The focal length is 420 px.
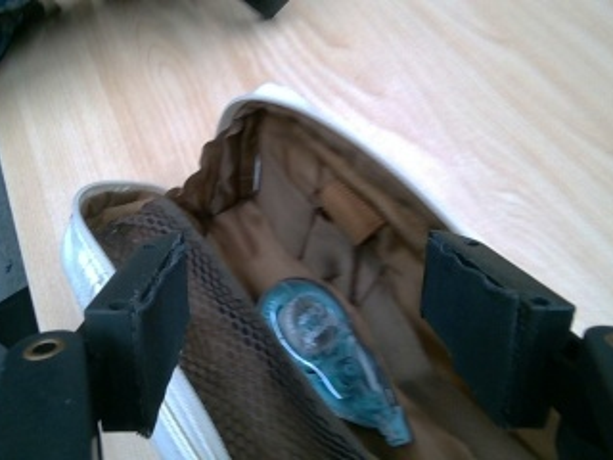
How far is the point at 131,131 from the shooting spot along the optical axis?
27.6 cm

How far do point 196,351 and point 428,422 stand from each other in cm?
12.1

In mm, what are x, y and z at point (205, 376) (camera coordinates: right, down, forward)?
(-37, 53, 148)

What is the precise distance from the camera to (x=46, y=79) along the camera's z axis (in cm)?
29.6

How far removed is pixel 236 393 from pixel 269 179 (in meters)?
0.099

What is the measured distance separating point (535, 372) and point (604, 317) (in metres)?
0.198

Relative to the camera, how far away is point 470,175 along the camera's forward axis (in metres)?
0.265

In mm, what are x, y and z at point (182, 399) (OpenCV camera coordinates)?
(-35, 48, 116)

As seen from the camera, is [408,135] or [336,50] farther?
[336,50]

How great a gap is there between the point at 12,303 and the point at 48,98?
0.510 feet

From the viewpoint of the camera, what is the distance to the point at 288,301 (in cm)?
21.6

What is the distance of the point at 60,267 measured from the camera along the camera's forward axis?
237 millimetres

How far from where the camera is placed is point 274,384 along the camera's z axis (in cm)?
15.5

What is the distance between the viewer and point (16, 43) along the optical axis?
31.3 cm

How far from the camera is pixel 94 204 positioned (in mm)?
167

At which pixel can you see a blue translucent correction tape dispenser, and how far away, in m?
(334,359), 0.205 m

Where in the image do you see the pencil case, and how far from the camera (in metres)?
(315,115), 0.148 metres

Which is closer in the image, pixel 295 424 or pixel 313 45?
pixel 295 424

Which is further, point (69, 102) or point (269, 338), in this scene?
point (69, 102)
